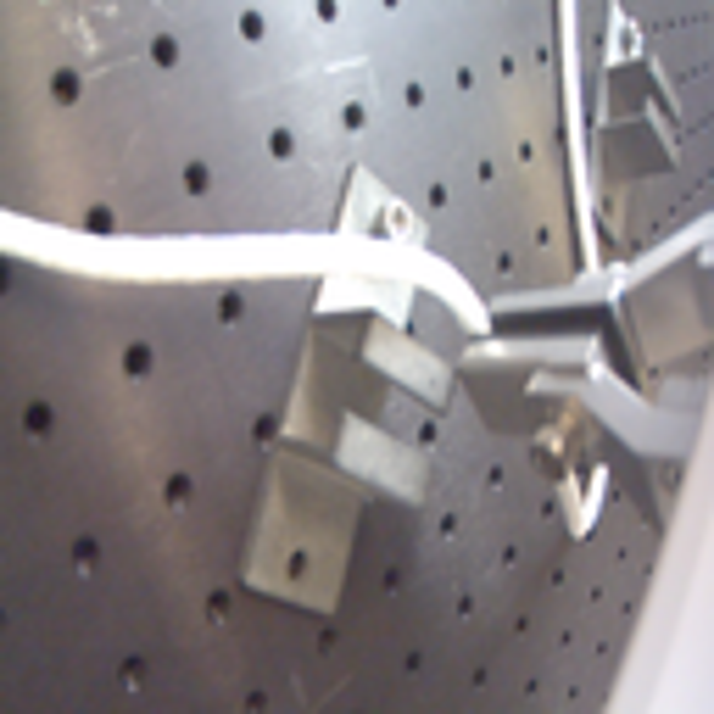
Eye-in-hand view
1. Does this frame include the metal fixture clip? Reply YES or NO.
YES.
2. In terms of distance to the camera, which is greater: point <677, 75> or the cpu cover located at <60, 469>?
Not in view.
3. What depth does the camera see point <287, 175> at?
0.143 m.
